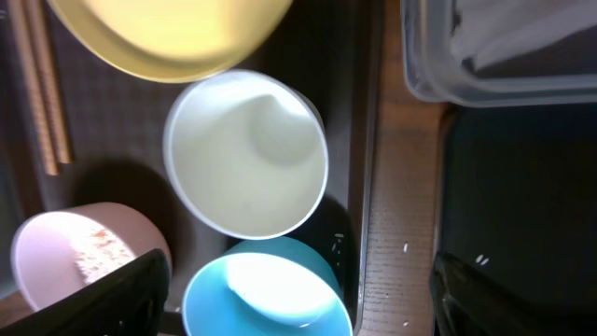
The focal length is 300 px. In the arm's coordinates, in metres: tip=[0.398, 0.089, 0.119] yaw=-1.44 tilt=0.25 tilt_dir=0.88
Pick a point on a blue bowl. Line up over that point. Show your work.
Blue bowl: at (266, 294)
Where the gripper would land: (312, 221)
Gap right in the image: about -0.048 m
Gap up in the image: about -0.110 m
Image right, in the arm's axes = (cos(yaw), sin(yaw)) = (cos(-1.44), sin(-1.44)) = (0.130, -0.991)
Image up, in the arm's axes = (-sin(yaw), cos(yaw)) = (0.991, 0.130)
Move = gap right * image right + gap up * image up = -0.048 * (0.130, -0.991) + (-0.110) * (0.991, 0.130) = (-0.115, 0.033) m
New position = tip + move = (0.398, 0.089) + (-0.115, 0.033) = (0.283, 0.122) m
Distance to move = sqrt((-0.115)^2 + 0.033^2) = 0.120 m
Lined up to begin with (within 0.02 m)? 0.120 >= 0.02, so no
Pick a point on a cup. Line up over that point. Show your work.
Cup: at (247, 154)
Where the gripper would land: (312, 221)
Gap right in the image: about -0.055 m
Gap up in the image: about 0.013 m
Image right, in the arm's axes = (cos(yaw), sin(yaw)) = (cos(-1.44), sin(-1.44)) = (0.130, -0.991)
Image up, in the arm's axes = (-sin(yaw), cos(yaw)) = (0.991, 0.130)
Move = gap right * image right + gap up * image up = -0.055 * (0.130, -0.991) + 0.013 * (0.991, 0.130) = (0.006, 0.056) m
New position = tip + move = (0.398, 0.089) + (0.006, 0.056) = (0.404, 0.145) m
Distance to move = sqrt(0.006^2 + 0.056^2) = 0.056 m
Lined up to begin with (within 0.02 m)? 0.056 >= 0.02, so no
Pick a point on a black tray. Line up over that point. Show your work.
Black tray: at (522, 187)
Where the gripper would land: (312, 221)
Gap right in the image: about 0.127 m
Gap up in the image: about -0.003 m
Image right, in the arm's axes = (cos(yaw), sin(yaw)) = (cos(-1.44), sin(-1.44)) = (0.130, -0.991)
Image up, in the arm's axes = (-sin(yaw), cos(yaw)) = (0.991, 0.130)
Move = gap right * image right + gap up * image up = 0.127 * (0.130, -0.991) + (-0.003) * (0.991, 0.130) = (0.014, -0.126) m
New position = tip + move = (0.398, 0.089) + (0.014, -0.126) = (0.412, -0.037) m
Distance to move = sqrt(0.014^2 + (-0.126)^2) = 0.127 m
Lined up to begin with (within 0.02 m)? 0.127 >= 0.02, so no
